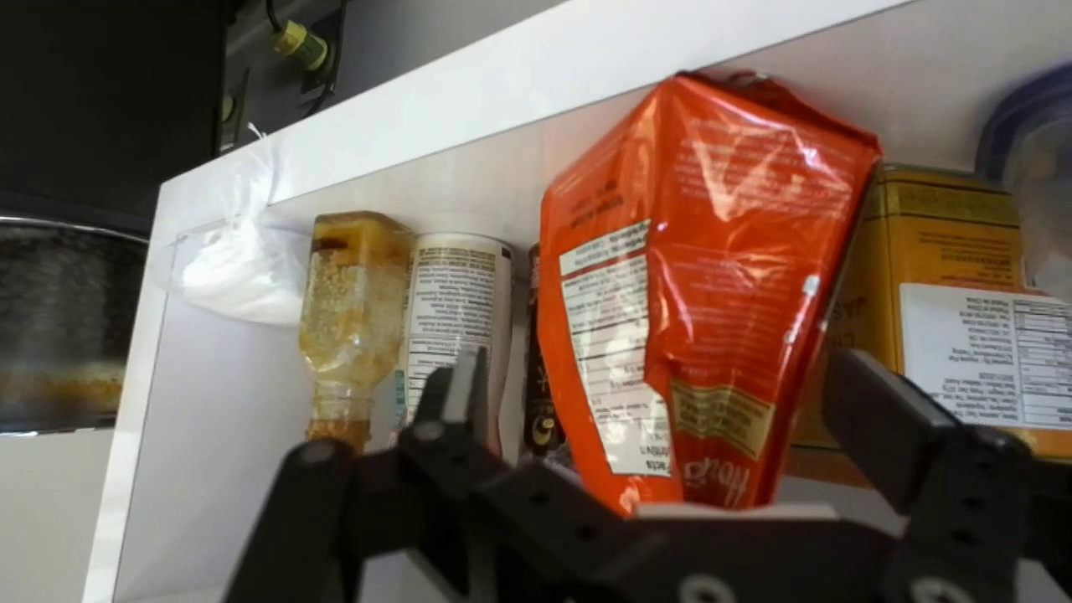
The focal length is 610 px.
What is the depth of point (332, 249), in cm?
30.4
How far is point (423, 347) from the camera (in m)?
0.312
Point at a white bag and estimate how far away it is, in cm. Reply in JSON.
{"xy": [247, 272], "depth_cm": 32.0}
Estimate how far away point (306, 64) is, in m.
0.737
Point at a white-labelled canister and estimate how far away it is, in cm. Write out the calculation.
Location: (461, 309)
Opposite edges: (404, 334), (510, 345)
Size in the image = √((510 − 404)² + (345 − 334)²) = 107 px
Actual size ≈ 5.6 cm
Distance = focal length × actual size / size in the image = 610 × 5.6 / 107 = 31.9 cm
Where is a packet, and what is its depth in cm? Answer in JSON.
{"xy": [720, 217], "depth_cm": 16.4}
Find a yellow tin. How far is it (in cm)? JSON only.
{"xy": [946, 225], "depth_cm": 20.1}
